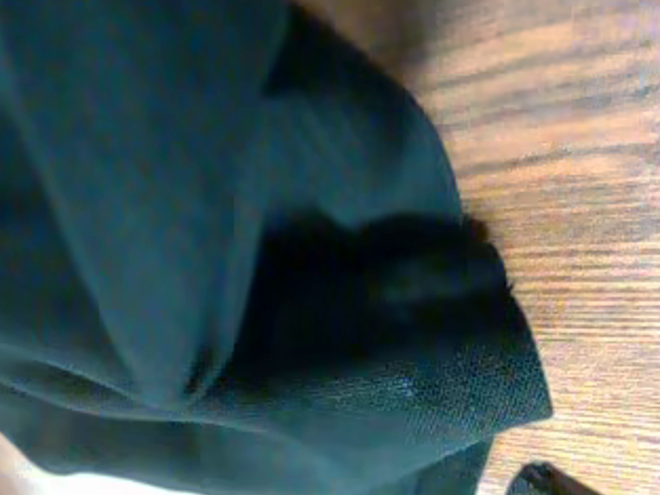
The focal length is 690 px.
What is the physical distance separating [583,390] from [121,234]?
0.11 meters

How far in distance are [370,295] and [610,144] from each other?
0.170 ft

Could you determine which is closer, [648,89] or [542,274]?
[648,89]

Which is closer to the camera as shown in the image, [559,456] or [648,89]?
[648,89]

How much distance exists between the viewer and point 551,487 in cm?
8.8

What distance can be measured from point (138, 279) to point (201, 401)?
0.03 metres

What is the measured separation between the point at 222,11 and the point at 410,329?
0.07 m

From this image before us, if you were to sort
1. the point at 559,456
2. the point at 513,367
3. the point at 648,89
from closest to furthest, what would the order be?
the point at 648,89 < the point at 513,367 < the point at 559,456

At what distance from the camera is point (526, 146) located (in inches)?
5.05

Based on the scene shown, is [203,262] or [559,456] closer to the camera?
[203,262]

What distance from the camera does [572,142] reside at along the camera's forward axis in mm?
125

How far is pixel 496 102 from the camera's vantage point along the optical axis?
12.5 centimetres

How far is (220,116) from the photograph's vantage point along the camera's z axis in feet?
0.40

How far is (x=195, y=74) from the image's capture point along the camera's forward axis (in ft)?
0.39

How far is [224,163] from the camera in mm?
125

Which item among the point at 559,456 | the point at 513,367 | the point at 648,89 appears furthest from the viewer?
the point at 559,456

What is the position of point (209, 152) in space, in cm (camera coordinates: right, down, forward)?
(-2.2, -1.7, 12.4)

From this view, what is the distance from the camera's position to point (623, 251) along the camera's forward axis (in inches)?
5.31

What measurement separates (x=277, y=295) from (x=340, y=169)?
32 millimetres

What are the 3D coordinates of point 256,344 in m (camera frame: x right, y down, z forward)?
(-0.016, 0.021, 0.146)

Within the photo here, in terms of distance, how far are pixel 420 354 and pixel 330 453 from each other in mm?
34

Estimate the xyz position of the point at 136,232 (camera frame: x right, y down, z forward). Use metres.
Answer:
(-0.038, -0.003, 0.128)

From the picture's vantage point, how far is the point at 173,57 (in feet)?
0.39
